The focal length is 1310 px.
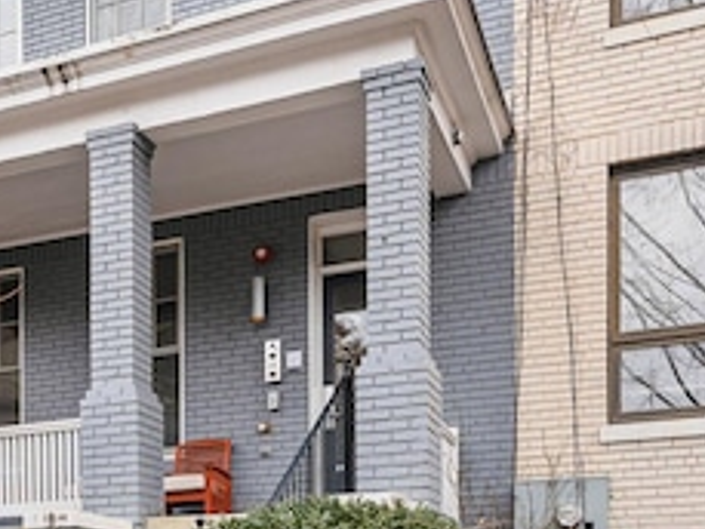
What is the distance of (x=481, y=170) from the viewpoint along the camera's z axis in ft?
34.6

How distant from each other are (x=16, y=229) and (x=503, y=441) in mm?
4586

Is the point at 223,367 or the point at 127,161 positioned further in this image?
the point at 223,367

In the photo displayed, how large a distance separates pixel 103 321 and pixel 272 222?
253cm

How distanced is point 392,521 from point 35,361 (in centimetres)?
593

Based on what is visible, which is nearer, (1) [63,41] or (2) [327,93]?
(2) [327,93]

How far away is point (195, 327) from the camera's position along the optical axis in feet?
37.2

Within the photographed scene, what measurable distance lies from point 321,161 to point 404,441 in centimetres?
289

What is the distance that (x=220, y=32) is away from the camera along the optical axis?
852cm

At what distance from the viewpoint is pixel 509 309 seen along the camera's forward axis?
406 inches

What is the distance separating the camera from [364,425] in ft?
27.1

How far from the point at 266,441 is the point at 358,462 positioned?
2842 mm

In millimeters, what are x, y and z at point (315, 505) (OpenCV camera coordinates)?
(-193, 1198, 6594)

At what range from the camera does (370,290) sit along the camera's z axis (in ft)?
27.9

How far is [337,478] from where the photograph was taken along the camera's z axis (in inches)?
372

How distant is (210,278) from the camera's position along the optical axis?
445 inches

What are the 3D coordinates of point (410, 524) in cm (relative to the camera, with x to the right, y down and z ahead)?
(28, 131, 678)

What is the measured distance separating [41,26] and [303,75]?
448 cm

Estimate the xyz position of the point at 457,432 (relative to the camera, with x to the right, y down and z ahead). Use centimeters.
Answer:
(74, 122, 989)

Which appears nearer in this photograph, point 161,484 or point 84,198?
point 161,484

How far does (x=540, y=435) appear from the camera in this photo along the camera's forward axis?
10.1m
